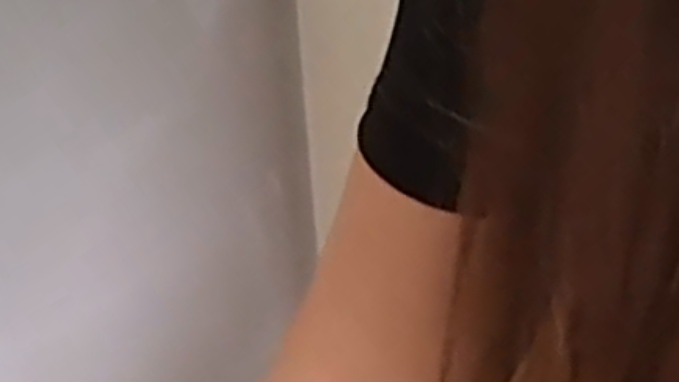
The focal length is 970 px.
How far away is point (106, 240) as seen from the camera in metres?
0.55

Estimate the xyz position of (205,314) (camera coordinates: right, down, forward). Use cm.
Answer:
(-8.0, 7.3, 56.4)

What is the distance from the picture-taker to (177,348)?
56.7 centimetres

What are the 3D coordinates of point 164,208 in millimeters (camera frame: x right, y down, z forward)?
(-101, 10, 550)

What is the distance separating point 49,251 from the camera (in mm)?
546

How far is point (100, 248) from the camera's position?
552 millimetres

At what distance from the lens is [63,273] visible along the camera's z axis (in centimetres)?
54.8

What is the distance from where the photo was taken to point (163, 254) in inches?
21.85

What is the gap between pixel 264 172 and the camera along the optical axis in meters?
0.55

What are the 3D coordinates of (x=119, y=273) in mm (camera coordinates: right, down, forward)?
(-129, 48, 555)

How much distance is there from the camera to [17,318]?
54.6cm

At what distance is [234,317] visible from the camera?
56.6 centimetres
